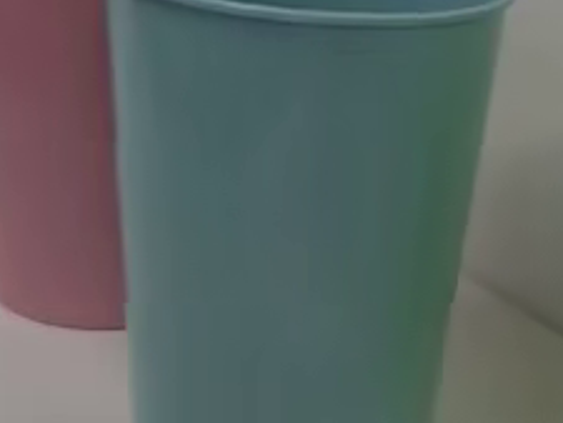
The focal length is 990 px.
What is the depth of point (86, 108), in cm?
47.1
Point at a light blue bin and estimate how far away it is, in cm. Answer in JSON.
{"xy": [296, 161], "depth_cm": 34.7}
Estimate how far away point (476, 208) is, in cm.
61.5
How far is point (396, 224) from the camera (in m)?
0.373
